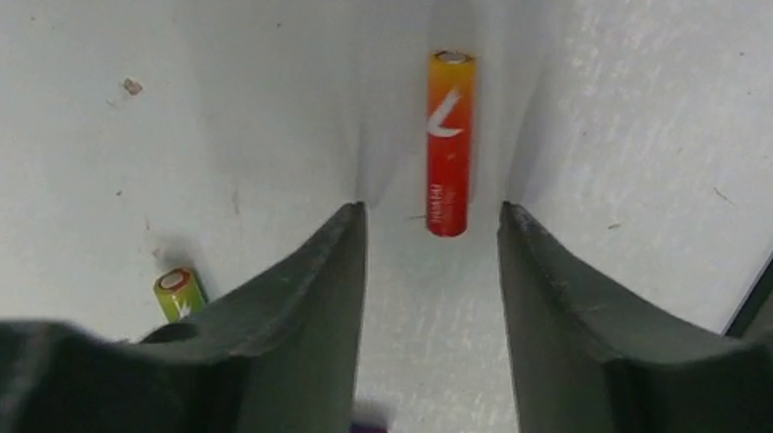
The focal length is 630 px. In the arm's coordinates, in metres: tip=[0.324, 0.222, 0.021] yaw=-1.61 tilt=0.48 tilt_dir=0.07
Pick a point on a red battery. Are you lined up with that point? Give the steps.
Red battery: at (450, 144)
Where the gripper would land: (432, 217)
Gap right in the picture: about 0.004 m
Gap up in the picture: about 0.022 m
Picture right, in the arm's axes = (cos(yaw), sin(yaw)) = (cos(-1.61), sin(-1.61)) = (-0.039, -0.999)
Picture up, in the arm's axes = (-sin(yaw), cos(yaw)) = (0.999, -0.039)
Move = gap right * picture right + gap up * picture up = 0.004 * (-0.039, -0.999) + 0.022 * (0.999, -0.039) = (0.022, -0.005) m
Target = tip + move = (0.324, 0.222) + (0.022, -0.005) = (0.346, 0.217) m
Distance to move = sqrt(0.022^2 + (-0.005)^2) = 0.023 m
Lined up (within 0.02 m)? 0.023 >= 0.02, so no
